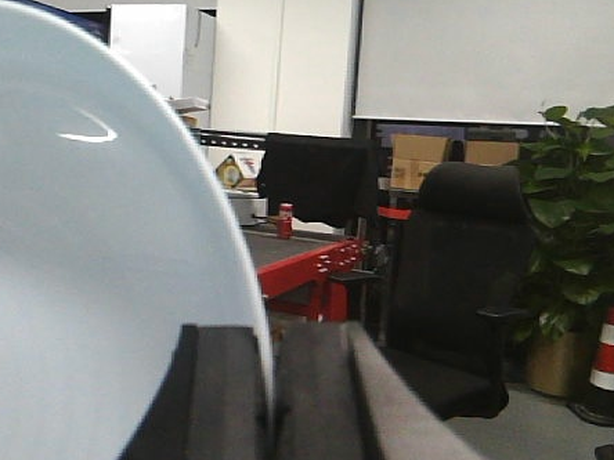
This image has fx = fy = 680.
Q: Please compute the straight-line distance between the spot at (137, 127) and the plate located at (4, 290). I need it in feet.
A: 0.2 feet
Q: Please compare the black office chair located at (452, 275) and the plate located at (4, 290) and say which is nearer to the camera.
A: the plate
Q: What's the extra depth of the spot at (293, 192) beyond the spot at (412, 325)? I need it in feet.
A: 1.2 feet
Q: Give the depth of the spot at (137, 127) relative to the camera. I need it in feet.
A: 0.5 feet
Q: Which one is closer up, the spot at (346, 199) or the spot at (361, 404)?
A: the spot at (361, 404)
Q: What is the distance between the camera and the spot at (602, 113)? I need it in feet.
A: 9.4 feet
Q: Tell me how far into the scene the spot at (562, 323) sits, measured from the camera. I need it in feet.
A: 9.3 feet
